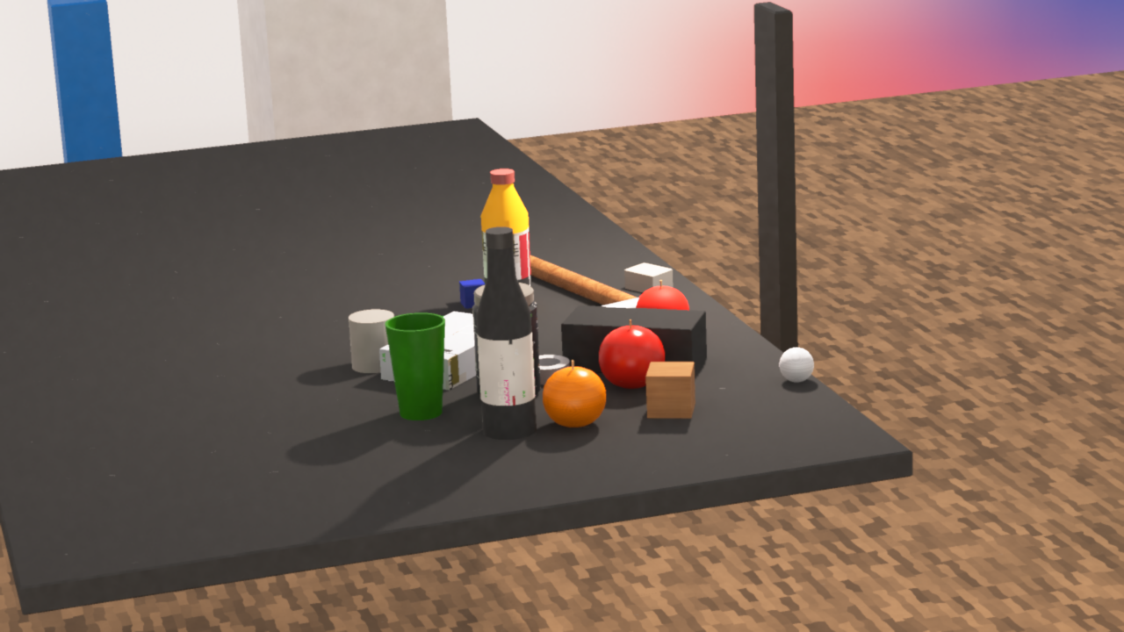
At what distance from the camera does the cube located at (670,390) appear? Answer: Roughly 278 centimetres.
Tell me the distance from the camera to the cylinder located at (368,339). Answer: Roughly 298 centimetres.
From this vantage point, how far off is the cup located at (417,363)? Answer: Roughly 280 centimetres.
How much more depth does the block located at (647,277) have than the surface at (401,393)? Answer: Roughly 43 centimetres.
